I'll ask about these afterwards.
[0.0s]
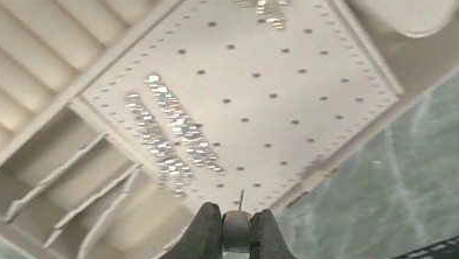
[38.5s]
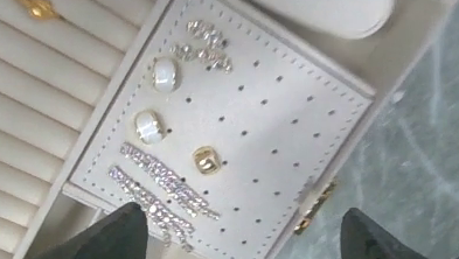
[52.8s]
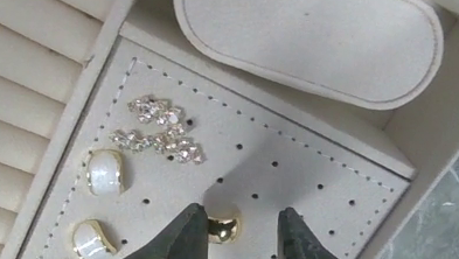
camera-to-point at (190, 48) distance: 13.6 centimetres.
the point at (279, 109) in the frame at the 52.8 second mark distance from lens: 14.2 centimetres.
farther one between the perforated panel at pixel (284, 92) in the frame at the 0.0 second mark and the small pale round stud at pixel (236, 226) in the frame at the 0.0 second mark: The perforated panel.
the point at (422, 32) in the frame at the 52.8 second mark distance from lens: 12.8 centimetres.
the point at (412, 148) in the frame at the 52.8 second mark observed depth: 15.7 centimetres.
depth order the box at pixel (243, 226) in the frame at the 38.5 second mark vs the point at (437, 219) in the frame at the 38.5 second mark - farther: The point at (437, 219) in the frame at the 38.5 second mark.
